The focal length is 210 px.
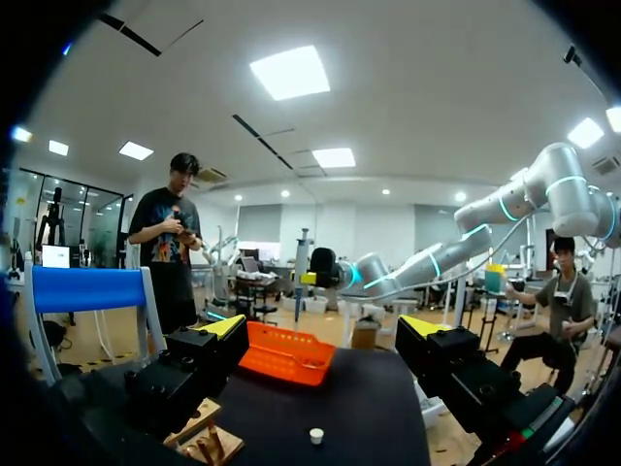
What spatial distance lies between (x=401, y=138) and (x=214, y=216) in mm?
5311

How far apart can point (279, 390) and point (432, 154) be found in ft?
10.905

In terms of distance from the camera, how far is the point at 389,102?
1675 millimetres

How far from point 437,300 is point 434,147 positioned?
3.207 m

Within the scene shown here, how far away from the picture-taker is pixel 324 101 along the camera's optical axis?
1.779 metres

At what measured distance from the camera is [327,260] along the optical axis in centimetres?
56.8

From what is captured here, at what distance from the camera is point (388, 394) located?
1.212ft

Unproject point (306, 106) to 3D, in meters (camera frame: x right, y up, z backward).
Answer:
(-0.154, 1.477, -1.868)

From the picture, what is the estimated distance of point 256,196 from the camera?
16.953 feet

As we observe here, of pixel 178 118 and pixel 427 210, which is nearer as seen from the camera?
pixel 178 118

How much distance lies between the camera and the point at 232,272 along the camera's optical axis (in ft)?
9.932

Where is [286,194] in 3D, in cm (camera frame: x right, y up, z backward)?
(-82.8, 119.4, -494.2)

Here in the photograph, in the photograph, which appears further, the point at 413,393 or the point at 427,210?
the point at 427,210

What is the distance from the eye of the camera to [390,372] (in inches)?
18.67

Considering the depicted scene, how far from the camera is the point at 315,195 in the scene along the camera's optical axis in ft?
16.254

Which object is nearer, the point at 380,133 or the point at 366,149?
the point at 380,133

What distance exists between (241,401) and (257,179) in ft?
14.227

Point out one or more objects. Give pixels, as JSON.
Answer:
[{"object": "stopper", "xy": [316, 436]}, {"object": "wooden rack", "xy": [209, 445]}]
